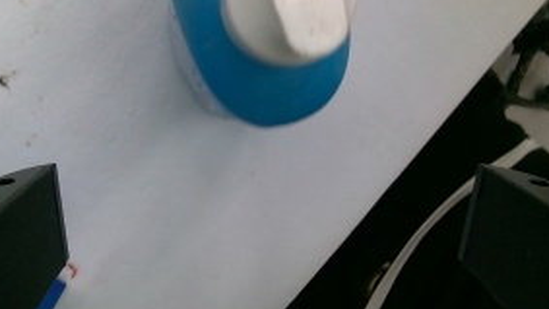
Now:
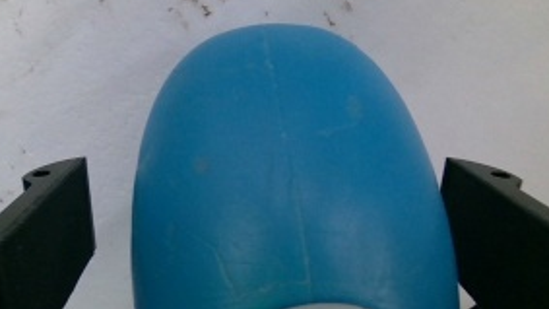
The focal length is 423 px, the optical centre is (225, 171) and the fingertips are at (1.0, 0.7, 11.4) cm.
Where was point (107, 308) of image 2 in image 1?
[131, 218]
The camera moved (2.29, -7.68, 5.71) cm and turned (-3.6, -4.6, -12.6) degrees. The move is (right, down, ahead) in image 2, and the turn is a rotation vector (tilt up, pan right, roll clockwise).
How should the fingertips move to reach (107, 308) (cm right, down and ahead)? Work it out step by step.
Match in image 1: (131, 218)
Lens distortion: small
With the camera's turn undone = (131, 218) rotated by (3.6, 4.6, 12.6) degrees = (161, 173)
Shift in y = 173 - 308 = -135 px
Pixels from centre = 173 - 171 = 2 px
Depth = (focal length * move down - pixels from centre * move ahead) / shift = (423 * (-7.68) - 2 * 5.71) / (-135) = (-3248.64 - 11.42) / (-135) = -3260.06 / (-135) = 24.1 cm
Right of the camera = (x - centre x) * depth / focal length = (107 - 225) * 24.1 / 423 = -6.7 cm
Down from the camera = (y - centre y) * depth / focal length = (308 - 171) * 24.1 / 423 = 7.8 cm
Offset = (right, down, depth) - fingertips = (-6.7, 7.8, 24.1) - (1.0, 0.7, 11.4) = (-7.7, 7.1, 12.7) cm
Would closing now pinch that exact spot? no
